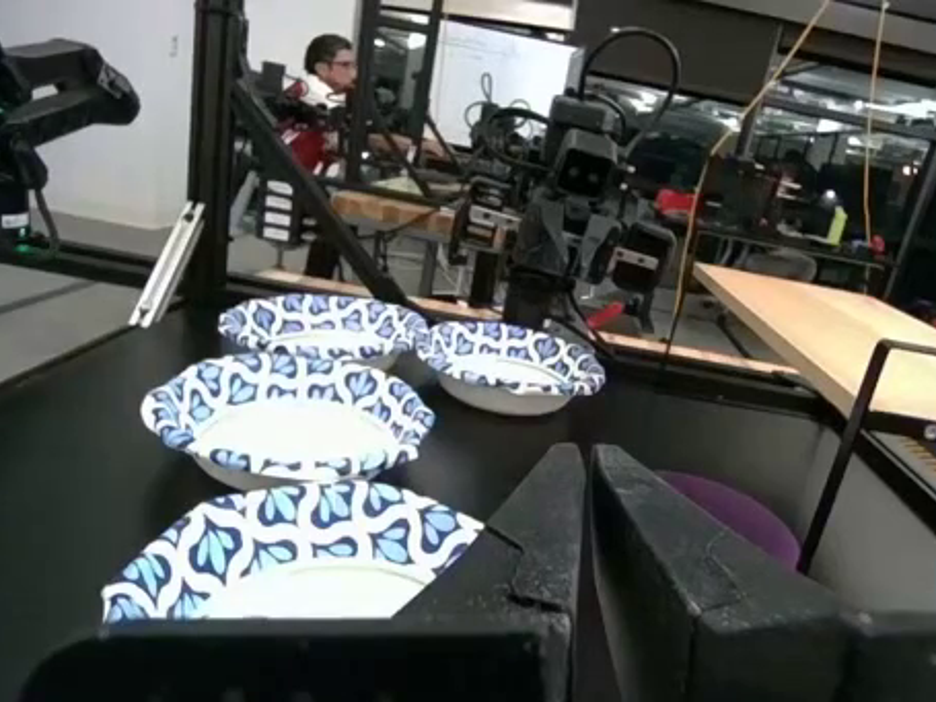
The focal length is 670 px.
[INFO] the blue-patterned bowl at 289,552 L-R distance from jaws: left 0.139 m
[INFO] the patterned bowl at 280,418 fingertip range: 0.440 m
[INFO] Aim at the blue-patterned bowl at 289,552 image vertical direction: down
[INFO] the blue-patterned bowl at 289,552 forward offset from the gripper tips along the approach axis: 0.195 m
